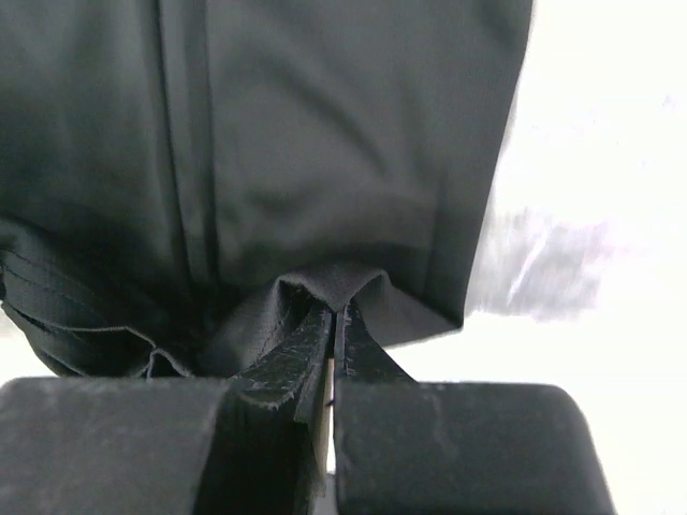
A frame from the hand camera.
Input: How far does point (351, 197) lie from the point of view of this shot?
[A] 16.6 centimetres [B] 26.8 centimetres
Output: A
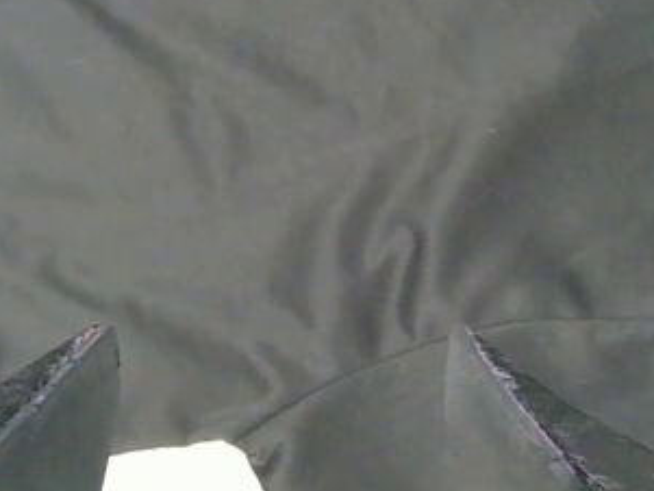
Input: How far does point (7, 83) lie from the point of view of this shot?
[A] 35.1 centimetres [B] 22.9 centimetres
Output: A
